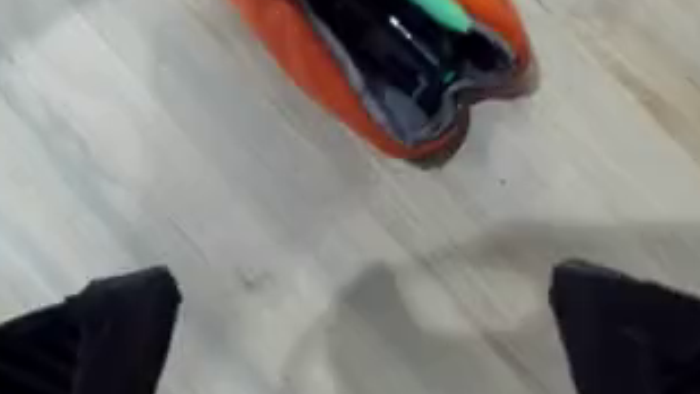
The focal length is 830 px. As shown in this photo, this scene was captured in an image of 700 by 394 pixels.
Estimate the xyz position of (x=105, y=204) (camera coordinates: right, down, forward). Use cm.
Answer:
(-13.4, 0.5, 45.6)

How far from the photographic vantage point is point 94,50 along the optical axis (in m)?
0.457

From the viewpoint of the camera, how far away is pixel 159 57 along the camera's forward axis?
1.481 feet

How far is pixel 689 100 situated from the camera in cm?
40.7

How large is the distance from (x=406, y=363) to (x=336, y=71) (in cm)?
16.1

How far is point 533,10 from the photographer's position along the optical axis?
41.9 cm

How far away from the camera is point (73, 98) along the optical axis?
459 mm

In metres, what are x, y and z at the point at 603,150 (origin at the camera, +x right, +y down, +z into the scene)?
(0.126, -0.023, 0.413)

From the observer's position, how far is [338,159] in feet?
1.427

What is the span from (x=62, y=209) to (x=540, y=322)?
265mm

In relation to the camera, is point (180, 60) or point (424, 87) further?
point (180, 60)

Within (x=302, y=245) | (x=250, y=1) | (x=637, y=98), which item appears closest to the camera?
(x=250, y=1)

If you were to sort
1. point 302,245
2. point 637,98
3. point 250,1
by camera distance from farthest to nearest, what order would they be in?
point 302,245
point 637,98
point 250,1

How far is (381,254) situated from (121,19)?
0.626 ft

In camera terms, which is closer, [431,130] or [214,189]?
[431,130]

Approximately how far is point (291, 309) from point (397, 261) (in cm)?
6.2

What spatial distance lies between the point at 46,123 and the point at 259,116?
12.1cm

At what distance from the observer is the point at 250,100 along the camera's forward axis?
0.443m

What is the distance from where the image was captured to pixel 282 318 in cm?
43.9

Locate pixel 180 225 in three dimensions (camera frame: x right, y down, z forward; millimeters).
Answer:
(-92, 16, 449)

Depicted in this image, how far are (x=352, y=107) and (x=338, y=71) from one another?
16 mm

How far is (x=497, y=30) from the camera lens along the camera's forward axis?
1.197ft
